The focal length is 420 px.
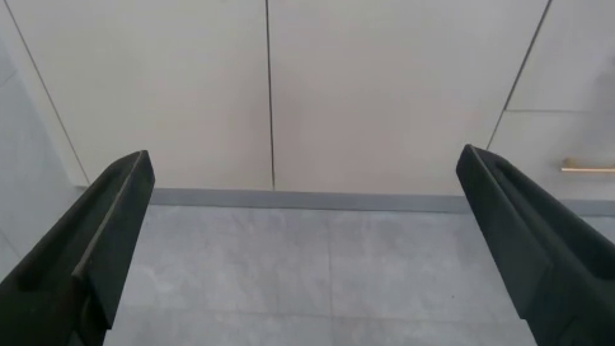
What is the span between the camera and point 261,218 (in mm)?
989

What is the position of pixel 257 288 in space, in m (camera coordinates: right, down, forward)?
(-0.104, 0.239, 0.848)

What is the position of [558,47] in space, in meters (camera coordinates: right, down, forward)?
(0.403, -0.201, 0.685)

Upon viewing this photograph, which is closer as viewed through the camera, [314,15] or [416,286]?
[314,15]

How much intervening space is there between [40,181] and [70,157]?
85 millimetres

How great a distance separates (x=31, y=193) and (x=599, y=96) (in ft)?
3.421

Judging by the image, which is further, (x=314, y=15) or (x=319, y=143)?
(x=319, y=143)

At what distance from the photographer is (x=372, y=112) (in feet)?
2.507

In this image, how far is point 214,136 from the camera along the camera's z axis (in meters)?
0.798

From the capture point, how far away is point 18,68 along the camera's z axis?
26.74 inches

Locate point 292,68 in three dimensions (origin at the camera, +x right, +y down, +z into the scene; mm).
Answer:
(-25, -178, 699)

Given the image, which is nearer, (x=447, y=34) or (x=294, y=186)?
(x=447, y=34)

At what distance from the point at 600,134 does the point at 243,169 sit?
2.288 ft

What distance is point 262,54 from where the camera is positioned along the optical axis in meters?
0.679

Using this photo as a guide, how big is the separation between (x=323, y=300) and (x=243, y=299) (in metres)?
0.162

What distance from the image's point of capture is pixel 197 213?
3.245 feet

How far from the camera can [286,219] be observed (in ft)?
3.244

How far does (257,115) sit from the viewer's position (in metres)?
0.764

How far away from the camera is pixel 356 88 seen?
28.71 inches

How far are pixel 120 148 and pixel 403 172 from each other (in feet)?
1.916

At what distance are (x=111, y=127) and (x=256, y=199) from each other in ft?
1.220
